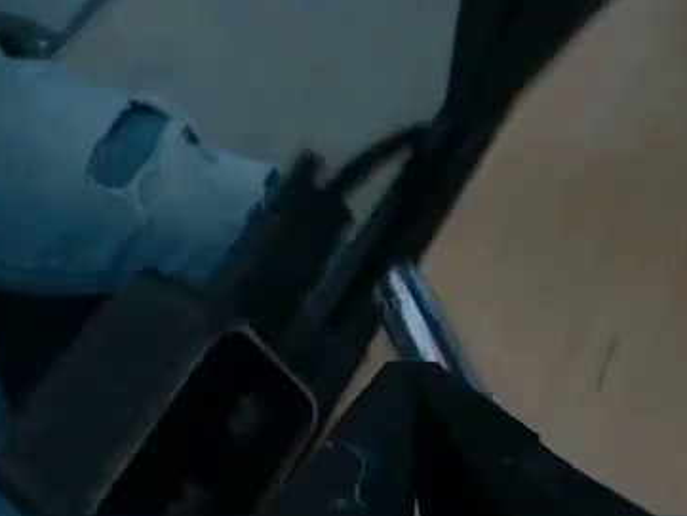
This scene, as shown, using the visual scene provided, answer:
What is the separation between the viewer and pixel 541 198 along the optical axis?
0.158 meters

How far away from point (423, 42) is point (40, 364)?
3.305ft

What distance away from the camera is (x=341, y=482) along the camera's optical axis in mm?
62

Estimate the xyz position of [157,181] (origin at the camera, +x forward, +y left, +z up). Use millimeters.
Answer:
(530, 159, 65)

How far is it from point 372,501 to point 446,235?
4.26 inches

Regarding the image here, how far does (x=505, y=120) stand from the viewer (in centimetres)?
17.5

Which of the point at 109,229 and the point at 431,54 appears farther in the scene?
the point at 431,54

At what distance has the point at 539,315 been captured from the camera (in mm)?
142

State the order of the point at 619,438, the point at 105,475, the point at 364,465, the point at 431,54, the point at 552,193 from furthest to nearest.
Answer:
the point at 431,54
the point at 552,193
the point at 619,438
the point at 105,475
the point at 364,465

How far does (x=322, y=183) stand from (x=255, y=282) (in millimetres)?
28

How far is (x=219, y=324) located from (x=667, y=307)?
96 millimetres

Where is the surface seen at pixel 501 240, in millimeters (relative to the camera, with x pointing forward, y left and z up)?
(155, -40, 4)

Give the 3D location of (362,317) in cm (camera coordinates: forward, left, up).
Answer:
(15.1, -0.5, -1.4)

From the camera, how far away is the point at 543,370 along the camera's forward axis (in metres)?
0.134

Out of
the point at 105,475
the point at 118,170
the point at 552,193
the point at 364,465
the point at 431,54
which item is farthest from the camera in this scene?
the point at 431,54

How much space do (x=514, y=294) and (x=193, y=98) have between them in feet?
4.579

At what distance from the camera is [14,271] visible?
57.0 centimetres

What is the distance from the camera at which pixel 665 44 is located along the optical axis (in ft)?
0.572

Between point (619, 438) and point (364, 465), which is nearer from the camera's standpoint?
point (364, 465)

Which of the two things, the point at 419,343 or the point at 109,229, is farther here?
the point at 109,229

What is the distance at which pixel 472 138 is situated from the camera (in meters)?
0.175

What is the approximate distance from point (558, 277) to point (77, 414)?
4.20 inches

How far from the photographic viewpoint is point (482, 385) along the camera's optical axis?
0.134 metres
